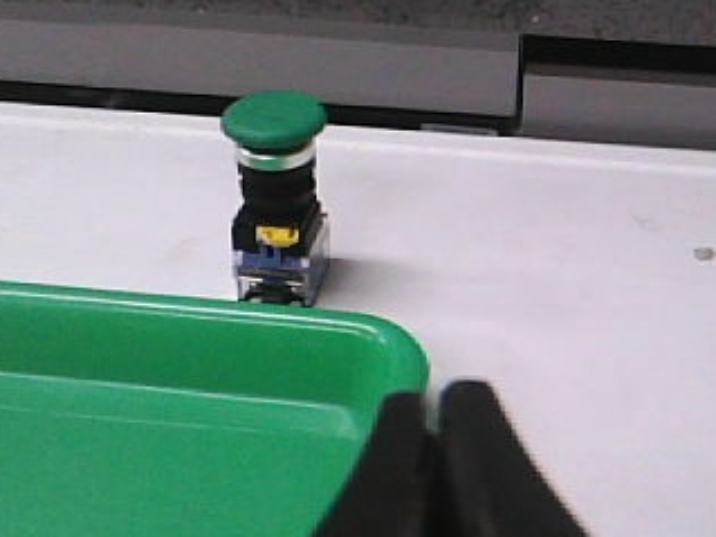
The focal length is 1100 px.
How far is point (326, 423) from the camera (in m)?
0.371
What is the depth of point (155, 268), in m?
0.451
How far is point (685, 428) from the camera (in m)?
0.372
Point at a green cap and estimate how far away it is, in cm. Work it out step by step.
Position in the image: (270, 117)
Endpoints: (223, 121), (324, 121)
Size in the image = 324 - 223 = 101 px
Actual size ~ 3.6 cm
Depth = focal length * actual size / size in the image = 1100 * 3.6 / 101 = 39.2 cm
